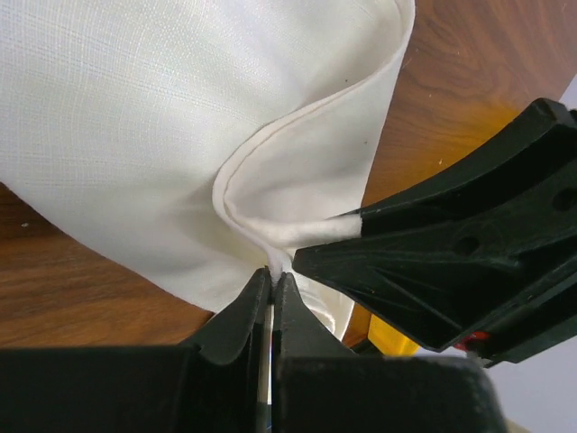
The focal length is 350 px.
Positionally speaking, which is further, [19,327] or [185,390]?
[19,327]

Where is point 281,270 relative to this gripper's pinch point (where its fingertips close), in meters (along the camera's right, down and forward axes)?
(0.003, -0.002, 0.005)

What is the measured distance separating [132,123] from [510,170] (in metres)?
0.145

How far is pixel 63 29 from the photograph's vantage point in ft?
0.332

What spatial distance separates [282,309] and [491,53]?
328mm

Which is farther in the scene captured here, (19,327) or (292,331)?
(19,327)

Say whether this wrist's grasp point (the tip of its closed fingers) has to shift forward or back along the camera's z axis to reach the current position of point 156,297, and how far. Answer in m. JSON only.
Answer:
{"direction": "forward", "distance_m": 0.037}

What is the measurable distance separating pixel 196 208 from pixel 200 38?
0.245ft

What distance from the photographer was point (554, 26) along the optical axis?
0.382 meters

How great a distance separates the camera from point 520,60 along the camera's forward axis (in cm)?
36.7

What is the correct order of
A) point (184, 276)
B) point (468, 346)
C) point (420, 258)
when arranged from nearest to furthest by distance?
point (420, 258)
point (468, 346)
point (184, 276)

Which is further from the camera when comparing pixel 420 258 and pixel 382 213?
pixel 382 213

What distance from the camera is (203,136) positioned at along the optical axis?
0.150 meters

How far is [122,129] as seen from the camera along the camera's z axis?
0.126 m

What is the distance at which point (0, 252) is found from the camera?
0.401ft

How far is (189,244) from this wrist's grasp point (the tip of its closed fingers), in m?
0.053

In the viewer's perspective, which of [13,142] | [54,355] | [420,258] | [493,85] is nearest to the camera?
[54,355]

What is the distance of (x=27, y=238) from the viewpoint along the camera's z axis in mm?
126

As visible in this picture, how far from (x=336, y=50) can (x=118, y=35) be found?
105mm

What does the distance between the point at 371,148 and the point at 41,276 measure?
178mm

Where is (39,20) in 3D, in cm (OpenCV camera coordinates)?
(-7.1, -5.5, 9.7)

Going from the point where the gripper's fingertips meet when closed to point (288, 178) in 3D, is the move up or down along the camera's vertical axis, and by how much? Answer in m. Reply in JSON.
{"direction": "up", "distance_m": 0.047}

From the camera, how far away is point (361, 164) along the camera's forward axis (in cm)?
22.1

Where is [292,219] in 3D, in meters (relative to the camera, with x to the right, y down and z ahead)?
(-0.001, 0.000, 0.217)

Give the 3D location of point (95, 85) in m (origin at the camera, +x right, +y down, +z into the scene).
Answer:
(-0.065, -0.044, 0.113)

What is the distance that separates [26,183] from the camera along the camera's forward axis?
0.113m

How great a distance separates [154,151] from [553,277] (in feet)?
0.487
